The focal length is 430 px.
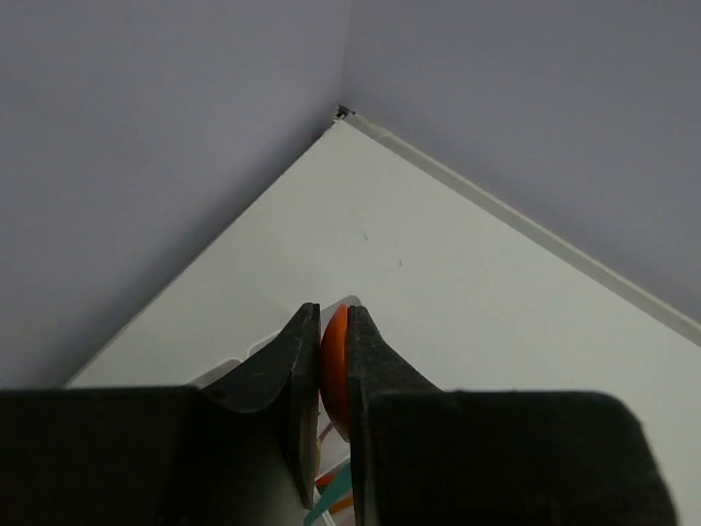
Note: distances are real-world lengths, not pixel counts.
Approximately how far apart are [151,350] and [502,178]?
17.98 inches

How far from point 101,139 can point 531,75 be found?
1.307 ft

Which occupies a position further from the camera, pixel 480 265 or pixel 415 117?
pixel 415 117

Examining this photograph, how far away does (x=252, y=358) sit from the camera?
9.8 centimetres

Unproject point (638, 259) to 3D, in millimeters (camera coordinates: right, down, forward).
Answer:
(351, -13, 524)

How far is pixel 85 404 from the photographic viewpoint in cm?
3.4

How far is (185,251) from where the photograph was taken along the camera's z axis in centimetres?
47.8

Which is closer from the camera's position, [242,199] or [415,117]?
[242,199]

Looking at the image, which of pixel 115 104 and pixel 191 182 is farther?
pixel 191 182

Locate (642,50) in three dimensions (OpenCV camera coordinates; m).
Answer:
(0.248, -0.187, 0.364)

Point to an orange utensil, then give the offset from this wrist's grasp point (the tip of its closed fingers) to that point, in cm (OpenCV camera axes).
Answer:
(336, 378), offset (0.2, 1.2, -4.0)

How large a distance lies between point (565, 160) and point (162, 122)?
419 millimetres

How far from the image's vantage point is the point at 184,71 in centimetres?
33.3

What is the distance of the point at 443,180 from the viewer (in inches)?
22.59

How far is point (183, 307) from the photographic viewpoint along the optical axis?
43.5 cm

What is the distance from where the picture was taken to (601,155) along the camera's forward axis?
0.453 meters

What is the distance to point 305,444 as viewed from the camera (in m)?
0.092

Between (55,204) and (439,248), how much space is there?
0.381 metres
